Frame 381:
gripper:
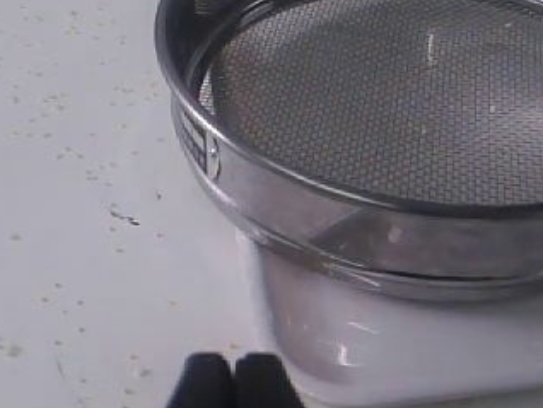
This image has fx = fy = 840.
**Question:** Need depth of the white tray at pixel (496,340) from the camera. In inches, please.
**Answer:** 11.2 inches

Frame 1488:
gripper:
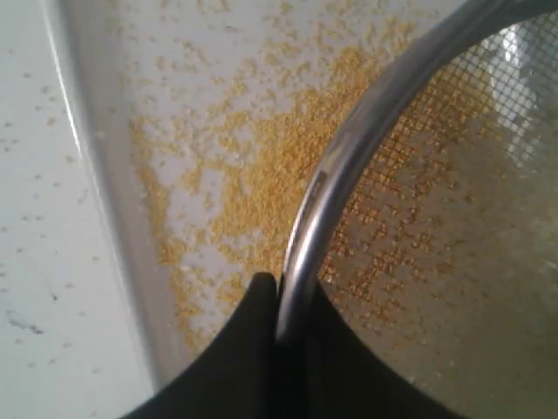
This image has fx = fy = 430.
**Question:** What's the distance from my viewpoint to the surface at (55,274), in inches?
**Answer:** 6.9 inches

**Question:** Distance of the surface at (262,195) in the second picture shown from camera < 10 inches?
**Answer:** yes

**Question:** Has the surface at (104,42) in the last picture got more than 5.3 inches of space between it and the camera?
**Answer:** yes

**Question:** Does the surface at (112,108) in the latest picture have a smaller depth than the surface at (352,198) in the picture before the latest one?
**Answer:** yes

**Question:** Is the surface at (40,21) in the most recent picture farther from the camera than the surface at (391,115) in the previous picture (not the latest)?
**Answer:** no

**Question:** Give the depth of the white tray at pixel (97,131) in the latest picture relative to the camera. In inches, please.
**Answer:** 6.8 inches

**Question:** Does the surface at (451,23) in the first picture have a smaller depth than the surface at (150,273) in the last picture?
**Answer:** no

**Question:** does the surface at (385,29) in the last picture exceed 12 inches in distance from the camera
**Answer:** no

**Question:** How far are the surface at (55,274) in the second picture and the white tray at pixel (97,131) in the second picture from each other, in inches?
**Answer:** 2.4 inches

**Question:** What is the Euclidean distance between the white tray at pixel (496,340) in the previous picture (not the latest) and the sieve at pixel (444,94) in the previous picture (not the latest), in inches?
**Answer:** 4.5 inches

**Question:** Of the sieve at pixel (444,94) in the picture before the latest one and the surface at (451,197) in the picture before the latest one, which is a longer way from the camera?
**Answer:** the sieve at pixel (444,94) in the picture before the latest one

